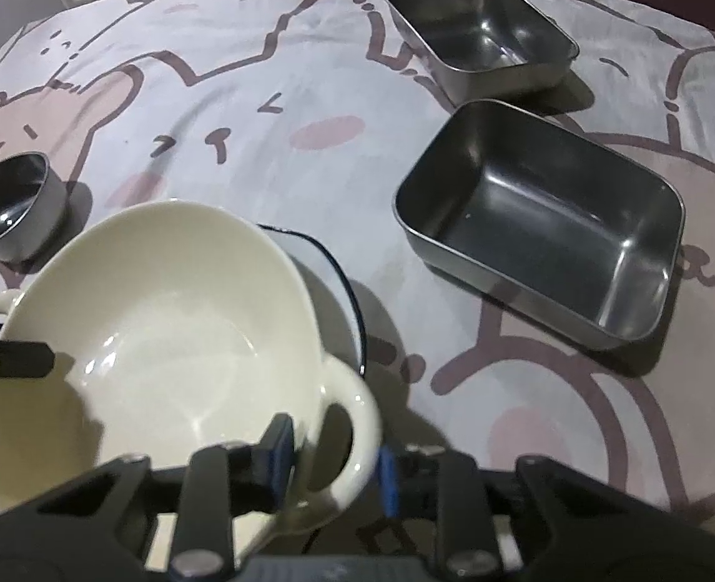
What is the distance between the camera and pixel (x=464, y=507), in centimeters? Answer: Around 7 centimeters.
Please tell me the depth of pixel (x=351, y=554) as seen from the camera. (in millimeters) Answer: Roughly 184 millimeters from the viewpoint.
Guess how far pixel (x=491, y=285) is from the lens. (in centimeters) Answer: Roughly 21 centimeters.
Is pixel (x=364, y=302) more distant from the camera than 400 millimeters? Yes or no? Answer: no
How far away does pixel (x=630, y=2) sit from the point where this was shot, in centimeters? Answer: It's about 37 centimeters away.
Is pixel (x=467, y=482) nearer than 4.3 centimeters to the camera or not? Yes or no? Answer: no
